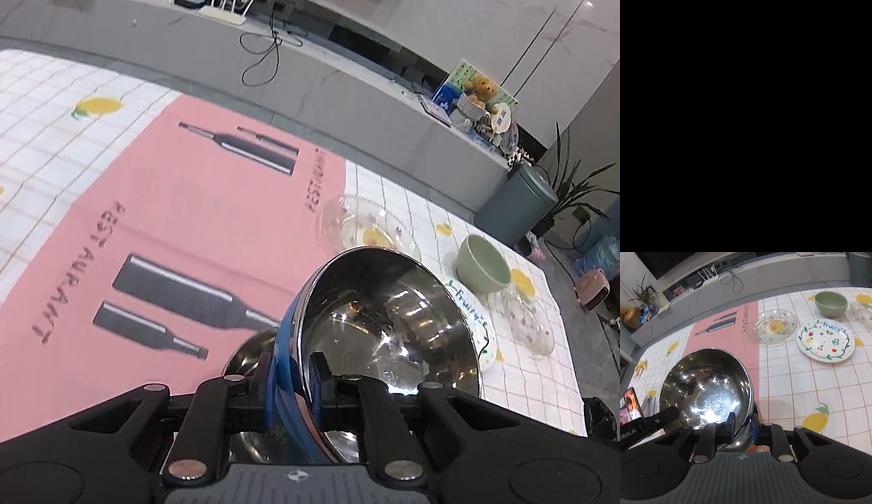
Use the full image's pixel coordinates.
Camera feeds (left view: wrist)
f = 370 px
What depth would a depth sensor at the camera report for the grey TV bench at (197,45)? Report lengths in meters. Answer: Approx. 1.28 metres.
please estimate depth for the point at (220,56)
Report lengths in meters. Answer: Approx. 1.32 metres.
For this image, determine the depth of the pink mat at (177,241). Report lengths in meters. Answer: Approx. 0.34 metres.
